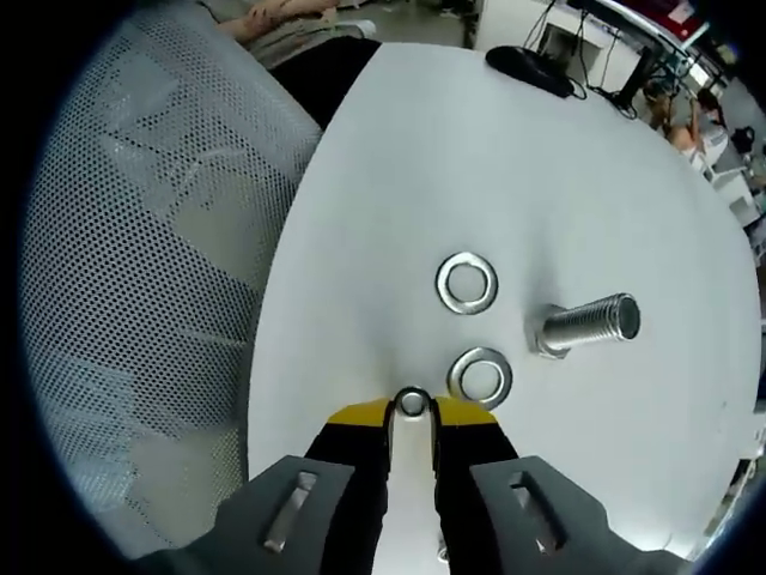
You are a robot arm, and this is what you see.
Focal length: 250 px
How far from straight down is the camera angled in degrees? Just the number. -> 15
